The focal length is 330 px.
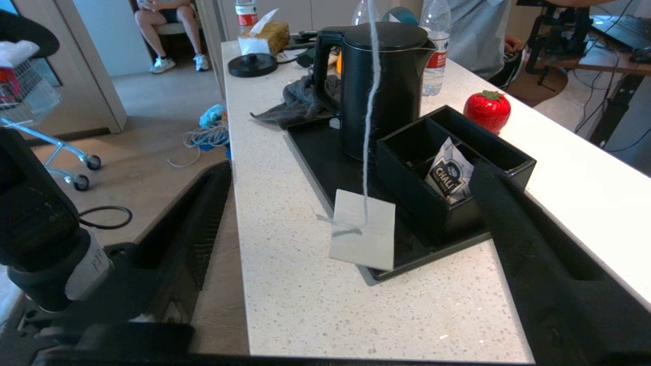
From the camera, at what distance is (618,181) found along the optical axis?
47.3cm

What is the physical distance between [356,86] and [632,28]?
3.994 ft

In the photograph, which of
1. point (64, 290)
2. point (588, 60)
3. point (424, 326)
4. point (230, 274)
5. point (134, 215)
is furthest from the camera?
point (134, 215)

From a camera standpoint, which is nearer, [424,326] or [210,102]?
[424,326]

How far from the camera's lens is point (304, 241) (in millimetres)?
423

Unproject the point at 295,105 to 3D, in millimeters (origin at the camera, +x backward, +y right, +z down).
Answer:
(-682, -64, -163)

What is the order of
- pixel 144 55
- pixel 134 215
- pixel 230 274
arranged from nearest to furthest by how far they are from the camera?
1. pixel 230 274
2. pixel 134 215
3. pixel 144 55

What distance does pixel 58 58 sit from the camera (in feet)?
6.657

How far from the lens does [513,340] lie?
0.311 m

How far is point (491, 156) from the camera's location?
424mm

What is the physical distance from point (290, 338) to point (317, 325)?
0.095 feet

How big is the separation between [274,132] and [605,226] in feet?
1.741

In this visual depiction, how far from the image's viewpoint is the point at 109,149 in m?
2.306

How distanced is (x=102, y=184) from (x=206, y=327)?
4.271 ft

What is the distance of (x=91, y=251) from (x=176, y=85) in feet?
10.126

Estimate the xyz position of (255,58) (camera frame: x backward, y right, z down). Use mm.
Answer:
(-896, -196, -345)

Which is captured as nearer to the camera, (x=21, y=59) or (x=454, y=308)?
(x=454, y=308)

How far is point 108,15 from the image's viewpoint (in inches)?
116.52

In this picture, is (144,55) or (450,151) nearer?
(450,151)

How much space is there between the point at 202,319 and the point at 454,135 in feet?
3.884

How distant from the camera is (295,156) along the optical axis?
572 millimetres

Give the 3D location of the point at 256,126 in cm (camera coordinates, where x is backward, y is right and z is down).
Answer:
(-65.8, -14.0, -11.6)

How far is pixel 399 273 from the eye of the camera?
0.374m
